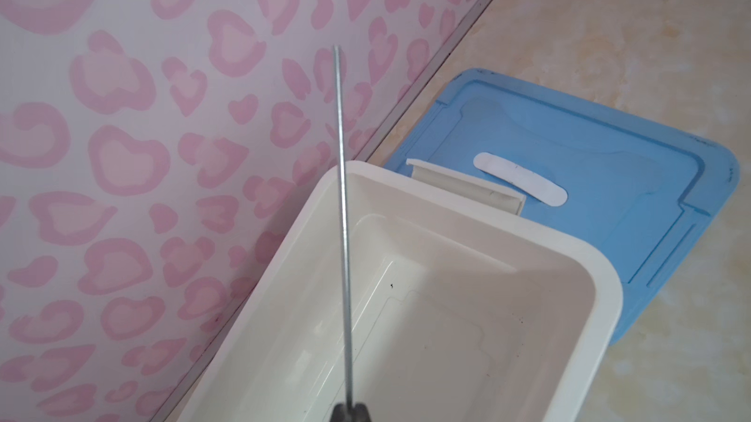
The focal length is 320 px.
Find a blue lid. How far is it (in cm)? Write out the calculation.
Pixel: (647, 179)
Endpoints: (454, 79), (684, 257)
Size in the image = sqrt((684 - 454)^2 + (257 - 79)^2) = 291 px
True size: about 33.2 cm
Depth = focal length * true size / size in the image = 320 * 33.2 / 291 = 36.5 cm
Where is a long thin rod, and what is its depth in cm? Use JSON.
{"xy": [336, 50], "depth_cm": 40.6}
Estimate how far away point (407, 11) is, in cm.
46.7
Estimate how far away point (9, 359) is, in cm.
34.2
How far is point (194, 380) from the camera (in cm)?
51.5
